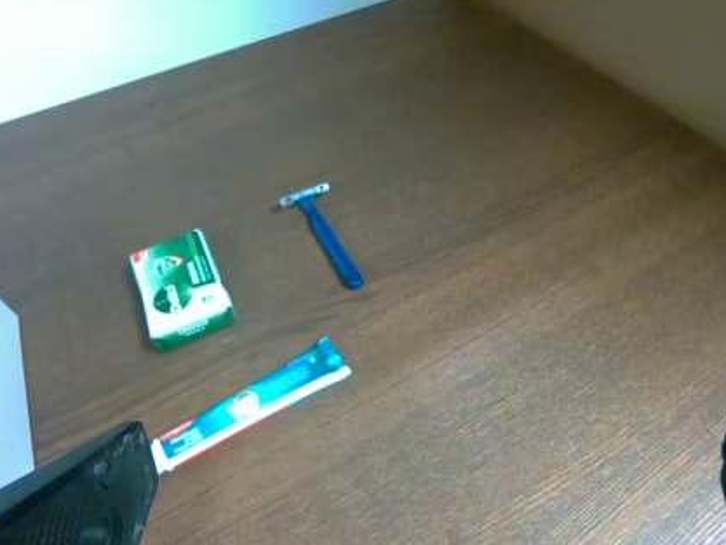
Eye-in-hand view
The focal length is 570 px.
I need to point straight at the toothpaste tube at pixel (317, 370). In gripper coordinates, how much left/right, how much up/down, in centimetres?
7.3 centimetres to the left, then 16.4 centimetres down
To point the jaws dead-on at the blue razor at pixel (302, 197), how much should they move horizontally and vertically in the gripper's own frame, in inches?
4.3 inches to the left, then 3.8 inches down
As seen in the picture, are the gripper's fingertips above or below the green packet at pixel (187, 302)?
below
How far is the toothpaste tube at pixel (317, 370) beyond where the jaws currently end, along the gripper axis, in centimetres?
24.2 centimetres
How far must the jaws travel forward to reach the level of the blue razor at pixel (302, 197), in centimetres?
40.0 centimetres
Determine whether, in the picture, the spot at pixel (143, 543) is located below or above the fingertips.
below
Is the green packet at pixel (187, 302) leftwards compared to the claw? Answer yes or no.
yes
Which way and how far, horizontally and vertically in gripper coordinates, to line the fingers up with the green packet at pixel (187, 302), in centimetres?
17.0 centimetres to the left, then 13.1 centimetres down
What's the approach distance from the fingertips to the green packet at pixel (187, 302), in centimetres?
27.7 centimetres
